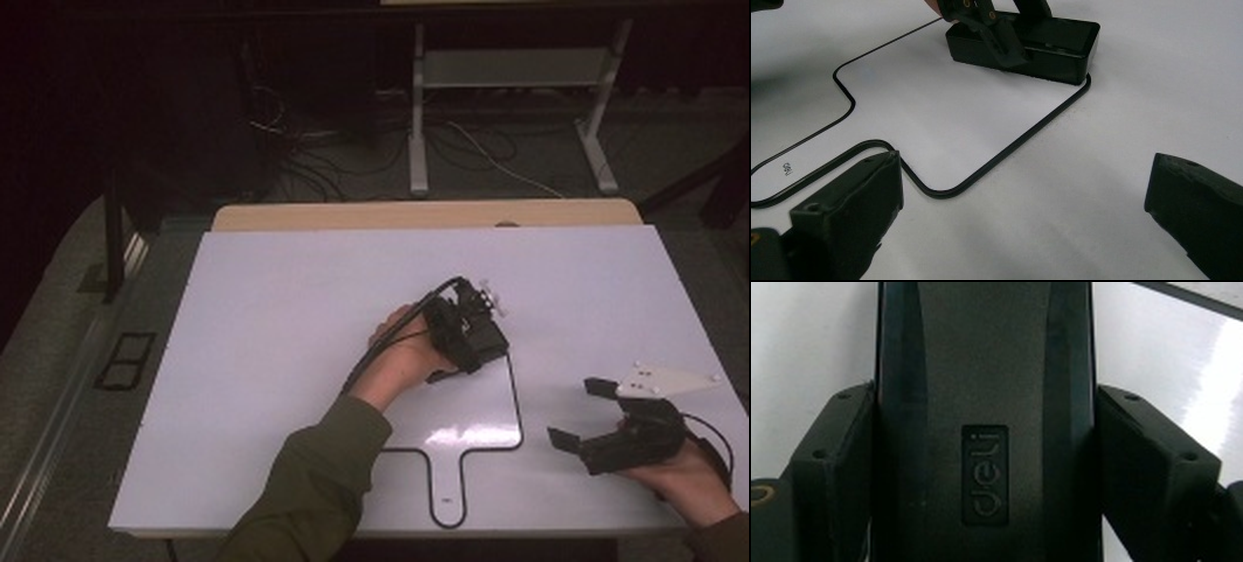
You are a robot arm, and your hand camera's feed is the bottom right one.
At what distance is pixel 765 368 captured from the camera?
13.2 cm

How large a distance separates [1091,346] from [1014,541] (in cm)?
4.1

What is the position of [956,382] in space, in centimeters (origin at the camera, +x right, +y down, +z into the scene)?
(-0.8, -0.8, 8.4)

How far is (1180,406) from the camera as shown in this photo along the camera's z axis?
128 millimetres

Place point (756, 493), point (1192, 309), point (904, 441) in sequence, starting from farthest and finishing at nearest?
point (1192, 309), point (904, 441), point (756, 493)

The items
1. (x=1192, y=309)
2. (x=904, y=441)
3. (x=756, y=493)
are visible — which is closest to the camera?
(x=756, y=493)

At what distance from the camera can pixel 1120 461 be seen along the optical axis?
0.081 meters

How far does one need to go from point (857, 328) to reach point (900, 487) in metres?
0.072

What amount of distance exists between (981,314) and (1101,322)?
56 mm

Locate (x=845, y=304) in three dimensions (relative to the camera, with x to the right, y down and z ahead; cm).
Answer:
(-5.0, -3.8, 13.4)

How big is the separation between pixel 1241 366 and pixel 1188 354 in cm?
1.5

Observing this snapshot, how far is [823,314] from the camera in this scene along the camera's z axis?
134 mm

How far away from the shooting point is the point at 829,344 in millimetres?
133

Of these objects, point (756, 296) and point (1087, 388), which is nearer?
point (1087, 388)

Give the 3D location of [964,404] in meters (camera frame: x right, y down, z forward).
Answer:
(-0.007, -0.004, 0.084)

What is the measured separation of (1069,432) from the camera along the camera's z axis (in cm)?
8.5

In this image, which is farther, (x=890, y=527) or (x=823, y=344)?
(x=823, y=344)

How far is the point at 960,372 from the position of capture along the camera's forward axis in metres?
0.084

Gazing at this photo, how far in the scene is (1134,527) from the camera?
3.08 inches

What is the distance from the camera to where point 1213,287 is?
0.441 ft

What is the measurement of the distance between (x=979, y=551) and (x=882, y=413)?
32mm
